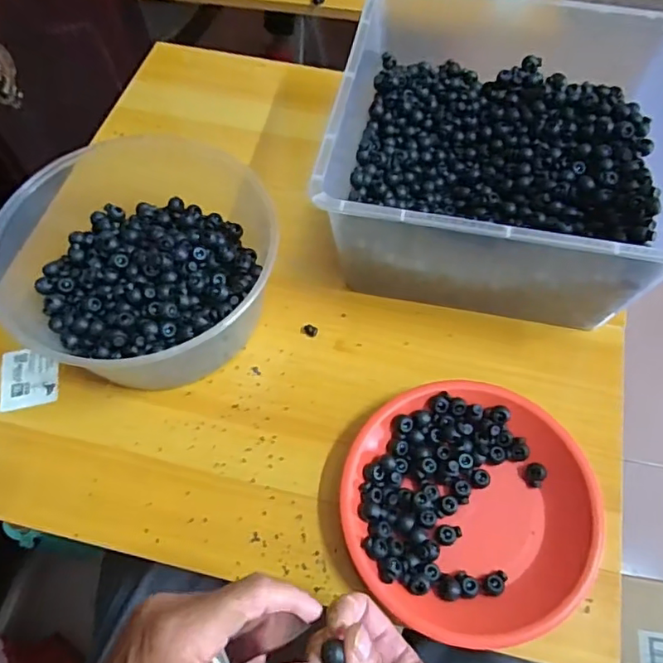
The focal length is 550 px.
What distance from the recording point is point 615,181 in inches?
19.23

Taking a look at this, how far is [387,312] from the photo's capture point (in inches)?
20.62

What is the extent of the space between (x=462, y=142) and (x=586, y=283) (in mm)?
215

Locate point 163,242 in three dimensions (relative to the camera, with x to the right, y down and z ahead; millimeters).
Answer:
(-149, -79, 501)

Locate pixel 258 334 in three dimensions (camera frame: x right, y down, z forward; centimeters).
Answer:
(-6.7, 0.3, 51.7)

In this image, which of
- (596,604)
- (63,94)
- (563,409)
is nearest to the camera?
(596,604)

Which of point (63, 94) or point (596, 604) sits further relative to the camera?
point (63, 94)

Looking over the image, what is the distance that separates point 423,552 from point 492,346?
20.0 centimetres

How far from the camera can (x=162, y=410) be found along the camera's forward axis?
19.01 inches

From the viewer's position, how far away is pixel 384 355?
0.51 m

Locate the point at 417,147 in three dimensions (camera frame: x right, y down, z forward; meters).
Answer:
(0.088, -0.186, 0.565)

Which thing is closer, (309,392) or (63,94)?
(309,392)

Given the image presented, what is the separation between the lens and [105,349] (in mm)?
470

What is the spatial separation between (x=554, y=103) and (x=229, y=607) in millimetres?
524

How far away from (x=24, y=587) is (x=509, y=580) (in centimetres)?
80.3

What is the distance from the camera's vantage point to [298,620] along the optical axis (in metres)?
0.29

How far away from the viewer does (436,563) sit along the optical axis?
0.41 metres

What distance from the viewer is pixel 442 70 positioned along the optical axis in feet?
1.88

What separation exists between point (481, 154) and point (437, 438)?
0.31 m

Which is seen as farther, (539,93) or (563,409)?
(539,93)

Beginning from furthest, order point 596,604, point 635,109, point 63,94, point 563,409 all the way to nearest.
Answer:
point 63,94 > point 635,109 > point 563,409 > point 596,604

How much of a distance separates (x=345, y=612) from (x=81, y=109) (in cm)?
68.6

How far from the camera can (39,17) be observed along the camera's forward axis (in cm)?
63.5
